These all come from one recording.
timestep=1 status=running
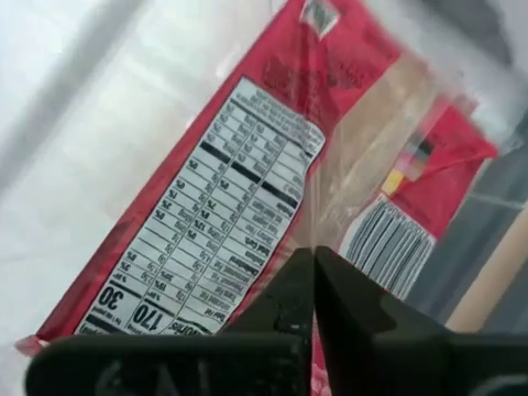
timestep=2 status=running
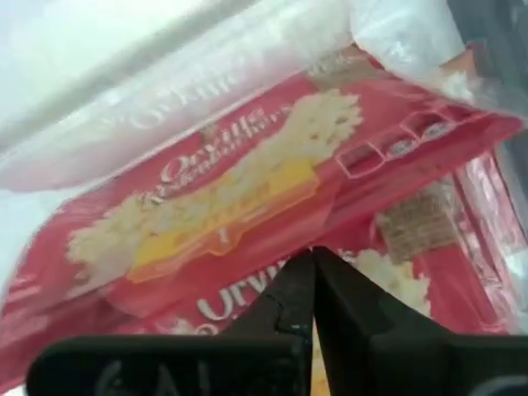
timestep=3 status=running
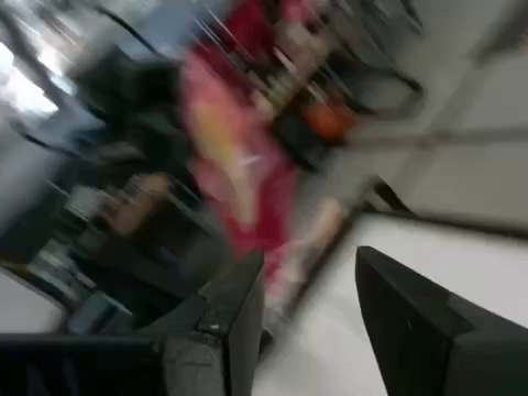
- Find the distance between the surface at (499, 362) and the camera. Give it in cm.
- 4.6 centimeters
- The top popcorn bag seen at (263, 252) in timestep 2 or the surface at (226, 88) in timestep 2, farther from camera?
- The surface at (226, 88) in timestep 2
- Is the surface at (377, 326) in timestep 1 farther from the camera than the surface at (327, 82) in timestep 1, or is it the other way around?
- The surface at (327, 82) in timestep 1
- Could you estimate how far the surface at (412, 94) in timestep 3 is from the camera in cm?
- 290.6 centimeters
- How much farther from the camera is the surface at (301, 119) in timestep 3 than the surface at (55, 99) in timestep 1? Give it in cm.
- 307.5 centimeters
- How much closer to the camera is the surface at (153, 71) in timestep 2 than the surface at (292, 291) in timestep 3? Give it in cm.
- 60.8 centimeters
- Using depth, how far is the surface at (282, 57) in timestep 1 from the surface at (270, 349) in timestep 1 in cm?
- 16.2 centimeters
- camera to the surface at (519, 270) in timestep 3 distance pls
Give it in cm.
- 46.5 centimeters
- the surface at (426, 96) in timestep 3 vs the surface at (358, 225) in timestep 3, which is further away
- The surface at (426, 96) in timestep 3
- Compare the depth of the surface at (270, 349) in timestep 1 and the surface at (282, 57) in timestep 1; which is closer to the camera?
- The surface at (270, 349) in timestep 1
